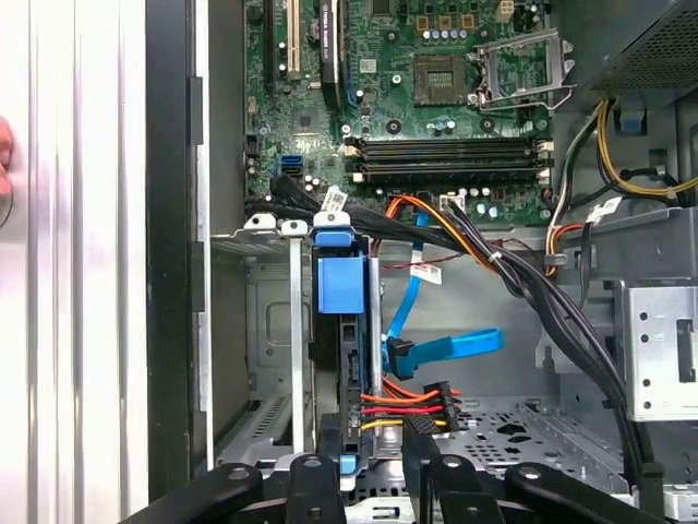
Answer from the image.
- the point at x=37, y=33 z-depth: 0.377 m.
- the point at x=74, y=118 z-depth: 0.374 m.
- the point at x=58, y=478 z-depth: 0.363 m.
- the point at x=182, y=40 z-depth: 0.192 m.
